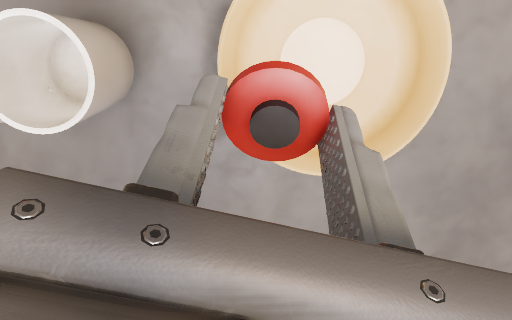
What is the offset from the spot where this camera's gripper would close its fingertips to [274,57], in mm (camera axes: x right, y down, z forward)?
(8, -70, 163)

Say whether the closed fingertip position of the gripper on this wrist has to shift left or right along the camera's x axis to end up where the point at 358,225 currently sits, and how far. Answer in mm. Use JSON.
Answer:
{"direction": "right", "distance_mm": 19}

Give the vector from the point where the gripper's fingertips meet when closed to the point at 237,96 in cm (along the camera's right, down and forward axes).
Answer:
(-1.5, -0.4, -1.3)

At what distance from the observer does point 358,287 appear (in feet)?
0.20

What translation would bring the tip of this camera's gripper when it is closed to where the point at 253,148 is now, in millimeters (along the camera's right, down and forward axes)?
(-9, 16, 1)

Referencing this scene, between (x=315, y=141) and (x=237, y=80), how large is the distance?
0.04 meters

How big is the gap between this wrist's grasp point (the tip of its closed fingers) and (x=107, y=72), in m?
0.16

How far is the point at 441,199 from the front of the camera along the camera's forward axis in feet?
1.21

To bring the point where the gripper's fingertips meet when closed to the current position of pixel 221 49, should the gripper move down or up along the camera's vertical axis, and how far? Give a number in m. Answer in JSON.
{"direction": "up", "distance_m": 0.062}

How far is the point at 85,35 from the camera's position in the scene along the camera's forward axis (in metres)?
0.24

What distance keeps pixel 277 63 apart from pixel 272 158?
1.64 inches

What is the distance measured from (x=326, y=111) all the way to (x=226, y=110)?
4.0 cm

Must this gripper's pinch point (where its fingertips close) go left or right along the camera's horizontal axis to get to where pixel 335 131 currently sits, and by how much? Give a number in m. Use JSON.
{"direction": "right", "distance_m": 0.022}

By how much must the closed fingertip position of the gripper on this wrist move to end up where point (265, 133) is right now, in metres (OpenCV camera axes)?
(-0.004, 0.010, -0.010)

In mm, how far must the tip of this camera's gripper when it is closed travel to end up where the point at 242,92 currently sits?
20

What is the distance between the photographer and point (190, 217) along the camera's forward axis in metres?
0.06

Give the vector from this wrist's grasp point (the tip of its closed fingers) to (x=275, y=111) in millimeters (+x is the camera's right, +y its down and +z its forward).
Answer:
(-1, 2, -16)

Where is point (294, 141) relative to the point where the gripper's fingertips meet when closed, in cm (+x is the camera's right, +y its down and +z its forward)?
(0.8, 1.3, -0.2)

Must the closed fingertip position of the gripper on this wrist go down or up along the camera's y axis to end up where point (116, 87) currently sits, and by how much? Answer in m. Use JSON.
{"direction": "up", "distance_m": 0.037}

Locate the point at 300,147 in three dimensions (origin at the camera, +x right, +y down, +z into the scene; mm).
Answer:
(19, -5, 151)
